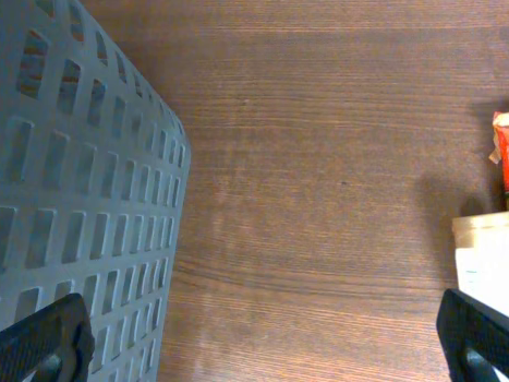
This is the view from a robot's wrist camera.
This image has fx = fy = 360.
[request] Say whether the grey slotted basket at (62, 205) is less than 18 cm from the pincer tips. True or false?
[reply] true
